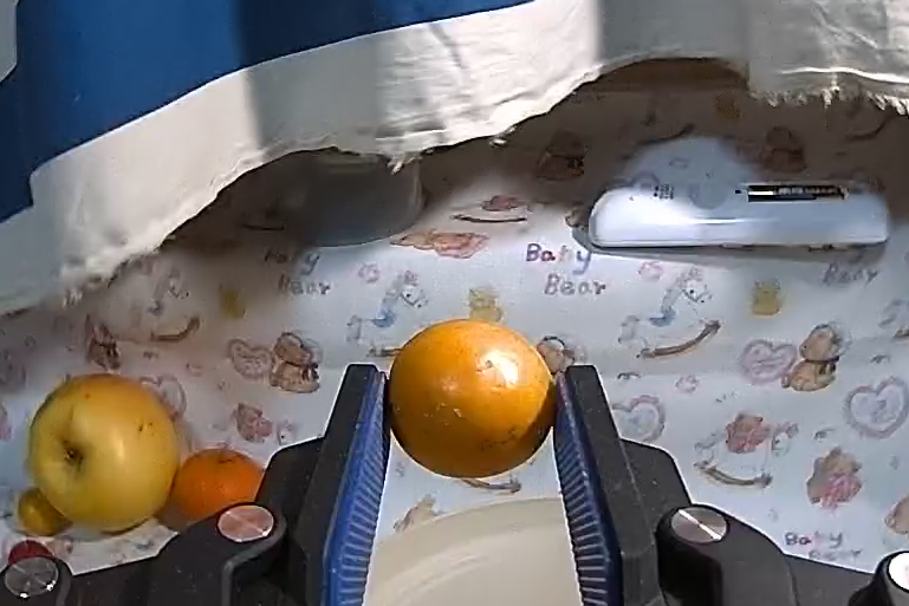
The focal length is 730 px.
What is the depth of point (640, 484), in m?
0.088
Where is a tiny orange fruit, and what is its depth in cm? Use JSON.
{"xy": [38, 509], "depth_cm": 32.8}
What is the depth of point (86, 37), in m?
0.232
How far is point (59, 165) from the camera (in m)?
0.238
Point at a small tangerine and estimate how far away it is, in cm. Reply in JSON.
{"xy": [220, 483], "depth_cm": 34.4}
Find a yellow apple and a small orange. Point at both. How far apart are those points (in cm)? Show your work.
Yellow apple: at (105, 451), depth ≈ 31.8 cm
Small orange: at (471, 397), depth ≈ 11.2 cm
Gap in the image plane ≈ 20.8 cm
Depth gap = 31.8 - 11.2 = 20.6 cm
Distance = √(gap in the image plane² + depth gap²) = √(20.8² + 20.6²) = 29.3 cm
